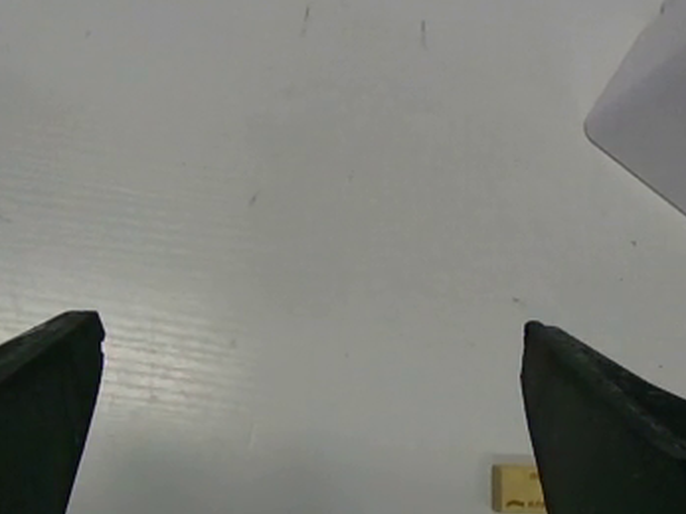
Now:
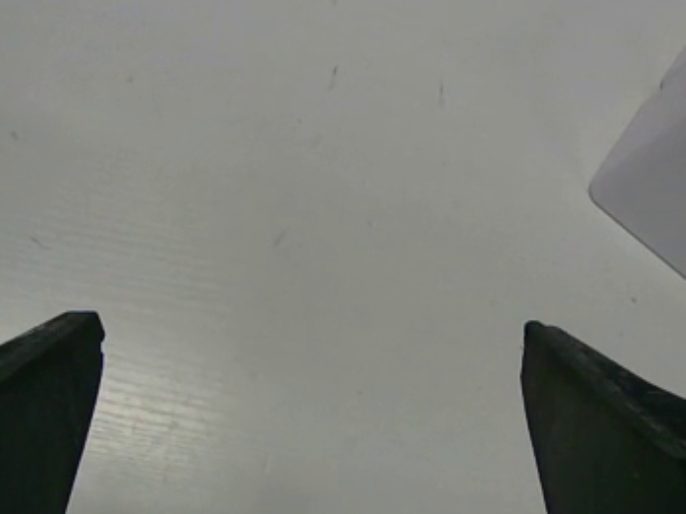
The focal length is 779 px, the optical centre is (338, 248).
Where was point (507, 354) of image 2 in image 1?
[500, 307]
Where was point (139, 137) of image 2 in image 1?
[100, 95]
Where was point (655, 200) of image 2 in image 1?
[655, 137]
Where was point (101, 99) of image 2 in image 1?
[57, 57]
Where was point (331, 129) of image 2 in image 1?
[306, 76]
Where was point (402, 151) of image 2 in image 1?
[383, 96]
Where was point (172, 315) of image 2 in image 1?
[145, 284]
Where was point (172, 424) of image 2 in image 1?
[151, 397]
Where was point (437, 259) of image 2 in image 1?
[424, 210]
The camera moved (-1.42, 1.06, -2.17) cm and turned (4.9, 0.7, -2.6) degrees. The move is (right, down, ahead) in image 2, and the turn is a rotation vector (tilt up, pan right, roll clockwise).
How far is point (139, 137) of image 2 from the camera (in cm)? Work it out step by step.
Same point in image 1: (100, 95)
Lens distortion: small
Without the rotation = (100, 95) rotated by (-4.9, -0.7, 2.6) degrees = (98, 152)
Parallax in x = 98 - 139 = -41 px
Pixels from centre = 98 - 338 = -240 px
Depth = (focal length * move right - pixels from centre * move ahead) / parallax = (779 * (-1.42) - (-240) * (-2.17)) / (-41) = (-1106.18 - 520.8) / (-41) = -1626.98 / (-41) = 39.7 cm
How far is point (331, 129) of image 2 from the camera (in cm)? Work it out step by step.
Same point in image 1: (306, 76)
Lens distortion: small
Without the rotation = (306, 76) rotated by (-4.9, -0.7, 2.6) degrees = (303, 143)
Parallax in x = 303 - 331 = -28 px
Pixels from centre = 303 - 338 = -35 px
Depth = (focal length * move right - pixels from centre * move ahead) / parallax = (779 * (-1.42) - (-35) * (-2.17)) / (-28) = (-1106.18 - 75.95) / (-28) = -1182.13 / (-28) = 42.2 cm
